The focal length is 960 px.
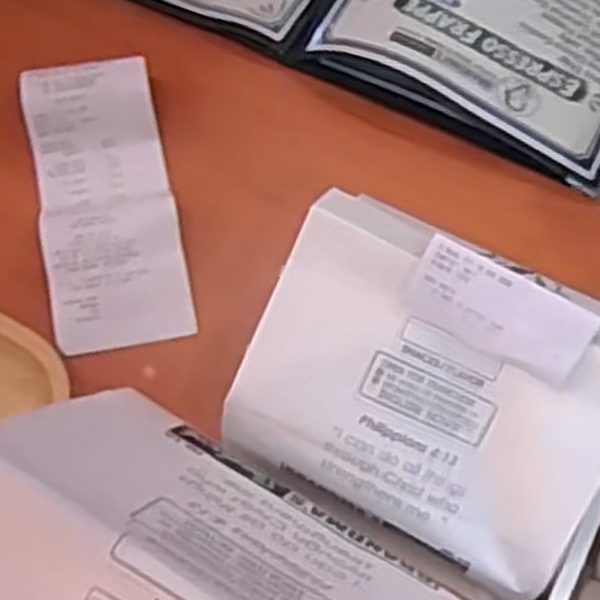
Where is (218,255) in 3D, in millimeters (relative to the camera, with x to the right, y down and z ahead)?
(-48, -27, 563)

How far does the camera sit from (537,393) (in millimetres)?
415

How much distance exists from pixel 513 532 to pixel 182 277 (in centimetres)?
23.5

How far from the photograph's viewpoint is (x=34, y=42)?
629mm

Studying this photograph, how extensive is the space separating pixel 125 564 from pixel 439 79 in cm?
40.6

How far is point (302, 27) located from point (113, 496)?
39.6 centimetres

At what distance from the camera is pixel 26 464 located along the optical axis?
340 mm

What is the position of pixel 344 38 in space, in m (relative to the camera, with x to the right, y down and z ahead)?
(0.030, -0.173, 0.629)

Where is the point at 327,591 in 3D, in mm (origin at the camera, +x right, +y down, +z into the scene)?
(10, 109, 360)

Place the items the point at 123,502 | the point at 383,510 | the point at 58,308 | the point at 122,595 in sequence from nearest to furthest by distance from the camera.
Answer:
1. the point at 122,595
2. the point at 123,502
3. the point at 383,510
4. the point at 58,308

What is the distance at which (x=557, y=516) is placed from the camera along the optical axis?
41.6 cm

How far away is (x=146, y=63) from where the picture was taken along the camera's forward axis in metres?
0.605

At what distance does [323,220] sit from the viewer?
0.428 meters

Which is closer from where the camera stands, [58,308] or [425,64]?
[58,308]

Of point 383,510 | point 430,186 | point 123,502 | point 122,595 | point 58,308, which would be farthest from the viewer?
point 430,186

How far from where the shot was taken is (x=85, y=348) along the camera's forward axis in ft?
1.765

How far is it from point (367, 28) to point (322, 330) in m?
0.277

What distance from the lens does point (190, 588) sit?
1.023ft

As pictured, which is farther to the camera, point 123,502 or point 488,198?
point 488,198

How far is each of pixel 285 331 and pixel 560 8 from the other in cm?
35.8

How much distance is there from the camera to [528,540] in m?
0.423

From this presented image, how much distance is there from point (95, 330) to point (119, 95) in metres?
0.157
